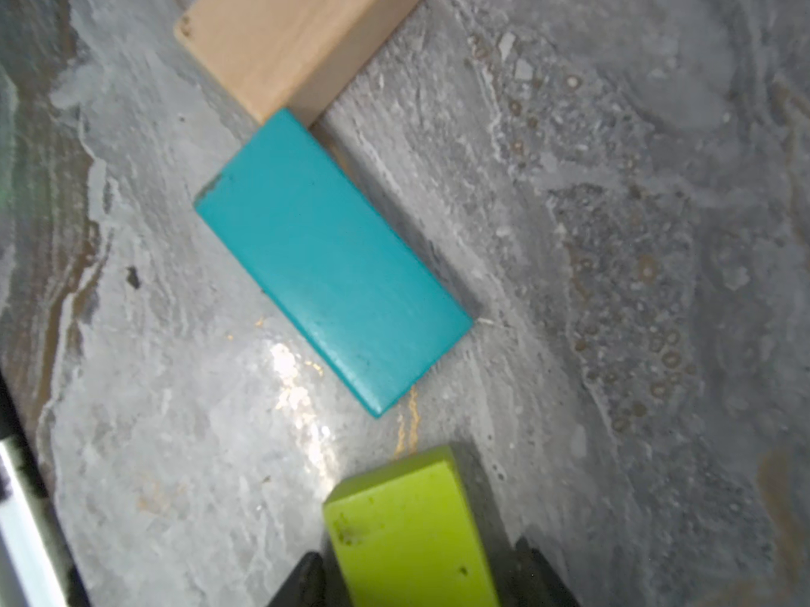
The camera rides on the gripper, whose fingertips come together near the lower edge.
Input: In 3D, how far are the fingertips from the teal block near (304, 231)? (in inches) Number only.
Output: 3
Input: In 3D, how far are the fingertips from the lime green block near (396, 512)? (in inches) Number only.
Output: 1
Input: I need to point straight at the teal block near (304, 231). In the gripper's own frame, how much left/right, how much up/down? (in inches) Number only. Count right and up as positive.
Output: -1, 3
